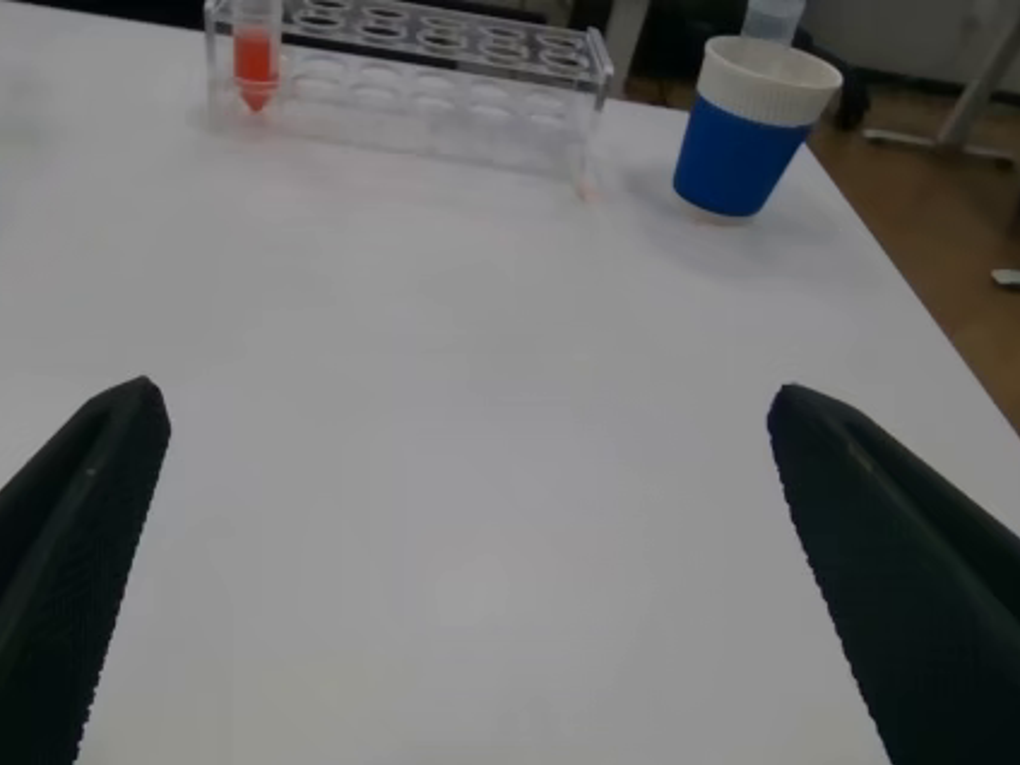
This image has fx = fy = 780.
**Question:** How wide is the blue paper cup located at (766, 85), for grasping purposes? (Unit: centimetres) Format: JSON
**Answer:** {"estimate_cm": 6.5}

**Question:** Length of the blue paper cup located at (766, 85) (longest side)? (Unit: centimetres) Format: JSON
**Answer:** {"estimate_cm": 10.0}

